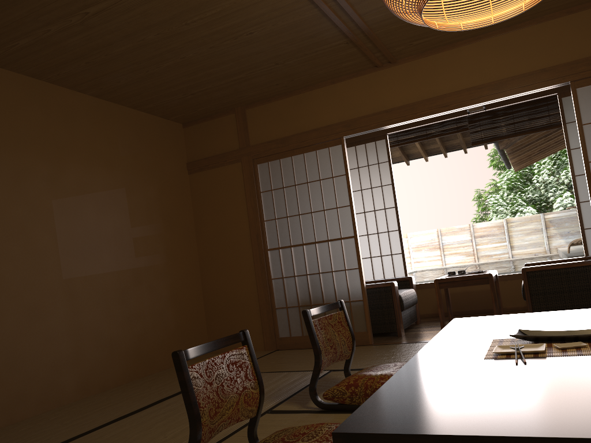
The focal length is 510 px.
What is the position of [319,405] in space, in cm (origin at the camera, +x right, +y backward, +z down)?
(13, -278, 95)

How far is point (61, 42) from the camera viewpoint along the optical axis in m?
3.46

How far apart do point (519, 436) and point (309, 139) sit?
4.05m

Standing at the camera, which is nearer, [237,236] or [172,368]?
[172,368]

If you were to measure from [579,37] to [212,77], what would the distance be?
2941mm

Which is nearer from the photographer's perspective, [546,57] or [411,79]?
[546,57]

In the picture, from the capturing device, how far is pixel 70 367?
12.7ft

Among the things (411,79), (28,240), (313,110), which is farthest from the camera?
(313,110)

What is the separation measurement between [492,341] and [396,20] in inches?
102

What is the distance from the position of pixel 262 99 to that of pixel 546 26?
258 centimetres

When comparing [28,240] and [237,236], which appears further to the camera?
[237,236]

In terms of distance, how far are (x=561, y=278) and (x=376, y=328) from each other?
1.70 m

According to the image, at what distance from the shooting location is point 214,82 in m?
4.52

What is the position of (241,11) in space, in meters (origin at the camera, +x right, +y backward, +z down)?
(-0.36, -3.38, -1.45)

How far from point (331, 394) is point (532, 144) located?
23.6 ft

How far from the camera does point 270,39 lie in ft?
12.6

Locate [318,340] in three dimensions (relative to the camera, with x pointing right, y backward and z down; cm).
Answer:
(13, -283, 60)

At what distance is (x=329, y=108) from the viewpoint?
191 inches

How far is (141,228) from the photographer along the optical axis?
15.7ft

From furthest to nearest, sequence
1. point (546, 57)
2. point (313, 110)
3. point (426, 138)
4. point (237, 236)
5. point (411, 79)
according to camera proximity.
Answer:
point (426, 138), point (237, 236), point (313, 110), point (411, 79), point (546, 57)

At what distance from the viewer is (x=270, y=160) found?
515 cm

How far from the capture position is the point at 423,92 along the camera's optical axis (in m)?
4.46

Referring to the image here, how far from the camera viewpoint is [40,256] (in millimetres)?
3781
